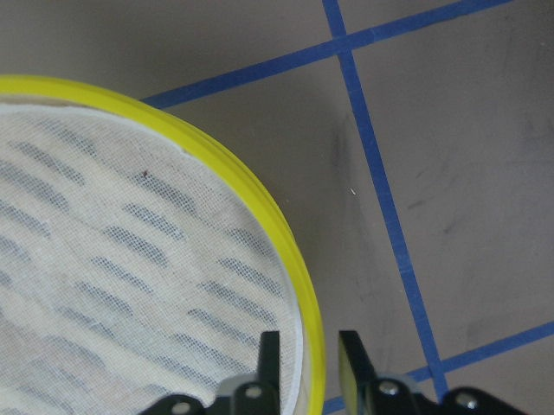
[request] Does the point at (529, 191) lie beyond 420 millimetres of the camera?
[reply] Nope.
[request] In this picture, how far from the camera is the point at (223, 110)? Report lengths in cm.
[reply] Close to 26.5 centimetres.
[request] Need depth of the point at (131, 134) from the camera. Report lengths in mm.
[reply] Somewhere near 168 millimetres.
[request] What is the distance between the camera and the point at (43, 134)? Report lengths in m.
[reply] The point at (43, 134) sits about 0.168 metres away.
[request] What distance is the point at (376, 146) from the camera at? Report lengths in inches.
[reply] About 10.8 inches.
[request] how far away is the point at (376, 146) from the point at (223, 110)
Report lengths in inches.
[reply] About 4.2 inches, straight-line.
